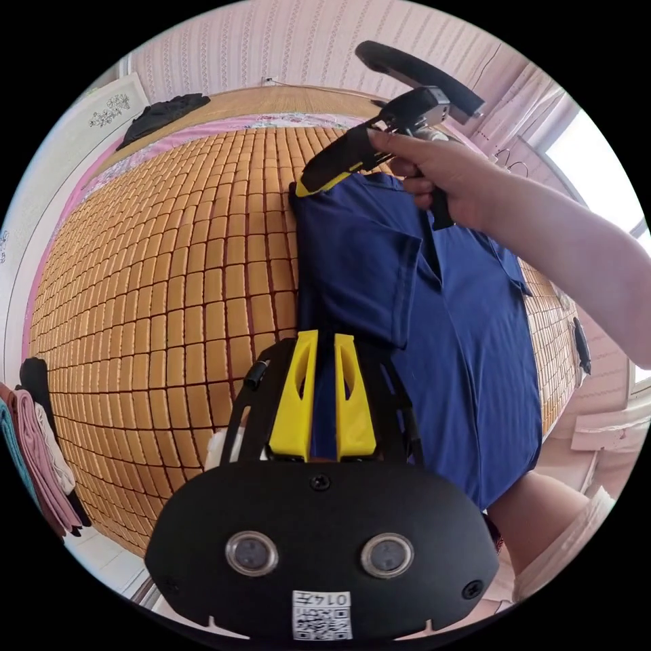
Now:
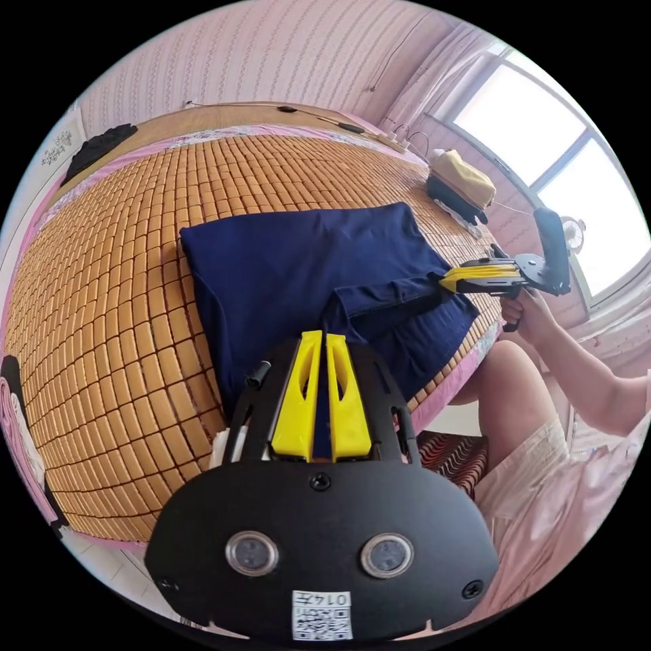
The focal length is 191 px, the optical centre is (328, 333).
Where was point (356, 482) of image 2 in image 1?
on the gripper
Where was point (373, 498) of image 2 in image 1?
on the gripper
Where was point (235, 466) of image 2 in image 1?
on the gripper
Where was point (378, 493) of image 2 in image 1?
on the gripper
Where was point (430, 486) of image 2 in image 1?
on the gripper
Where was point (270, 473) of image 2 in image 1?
on the gripper
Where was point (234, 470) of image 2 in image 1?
on the gripper
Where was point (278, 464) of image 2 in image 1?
on the gripper
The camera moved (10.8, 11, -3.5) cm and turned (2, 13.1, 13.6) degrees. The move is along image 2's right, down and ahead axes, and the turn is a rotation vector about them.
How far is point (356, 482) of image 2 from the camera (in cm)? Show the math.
Match in image 1: it moves with the camera, so can't triangulate
Depth ≈ 4.5 cm
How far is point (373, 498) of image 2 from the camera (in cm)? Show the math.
Match in image 1: it moves with the camera, so can't triangulate
Depth ≈ 4.1 cm
